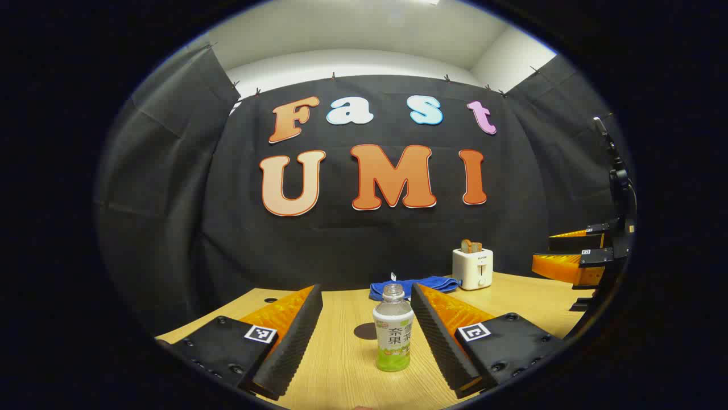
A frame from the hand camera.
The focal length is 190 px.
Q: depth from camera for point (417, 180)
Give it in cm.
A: 72.8cm
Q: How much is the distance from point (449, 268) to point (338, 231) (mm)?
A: 533mm
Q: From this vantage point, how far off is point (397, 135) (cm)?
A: 74.9cm
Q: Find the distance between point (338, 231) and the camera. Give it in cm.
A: 70.7cm
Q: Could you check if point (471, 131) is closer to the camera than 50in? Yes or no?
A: yes
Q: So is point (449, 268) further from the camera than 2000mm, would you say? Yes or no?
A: no
